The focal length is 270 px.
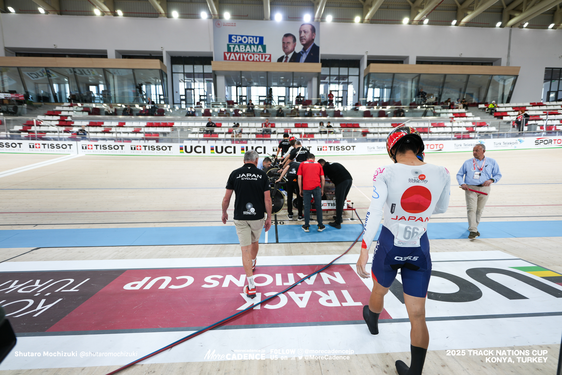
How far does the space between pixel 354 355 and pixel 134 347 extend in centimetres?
175

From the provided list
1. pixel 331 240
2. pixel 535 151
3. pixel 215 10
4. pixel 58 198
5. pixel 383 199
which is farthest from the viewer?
pixel 215 10

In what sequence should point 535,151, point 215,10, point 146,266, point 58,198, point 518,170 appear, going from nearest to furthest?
point 146,266, point 58,198, point 518,170, point 535,151, point 215,10

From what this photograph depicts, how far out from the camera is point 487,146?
14.2 meters

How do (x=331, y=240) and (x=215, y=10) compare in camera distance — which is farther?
(x=215, y=10)

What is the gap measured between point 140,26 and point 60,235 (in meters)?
24.0

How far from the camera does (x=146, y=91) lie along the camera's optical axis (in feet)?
72.0

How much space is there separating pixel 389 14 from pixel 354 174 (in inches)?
892

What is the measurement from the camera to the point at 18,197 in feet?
22.7

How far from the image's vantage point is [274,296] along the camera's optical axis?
2.83m

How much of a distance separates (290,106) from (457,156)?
36.9 ft

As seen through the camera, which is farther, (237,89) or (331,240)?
(237,89)

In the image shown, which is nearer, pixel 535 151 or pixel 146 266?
pixel 146 266

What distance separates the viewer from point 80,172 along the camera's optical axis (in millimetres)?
9859

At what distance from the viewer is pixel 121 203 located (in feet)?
21.9

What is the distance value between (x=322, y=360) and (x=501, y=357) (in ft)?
4.49

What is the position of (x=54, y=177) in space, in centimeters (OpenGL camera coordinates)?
(-774, 35, -909)

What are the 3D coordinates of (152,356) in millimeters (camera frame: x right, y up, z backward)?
(-989, -1306, -2049)

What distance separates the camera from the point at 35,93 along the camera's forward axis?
2117 cm

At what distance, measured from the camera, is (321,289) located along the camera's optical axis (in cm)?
296

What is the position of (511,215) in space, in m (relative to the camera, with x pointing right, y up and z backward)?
(4.89, -0.60, -5.64)

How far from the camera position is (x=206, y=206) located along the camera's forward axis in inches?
259

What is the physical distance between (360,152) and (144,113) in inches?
620
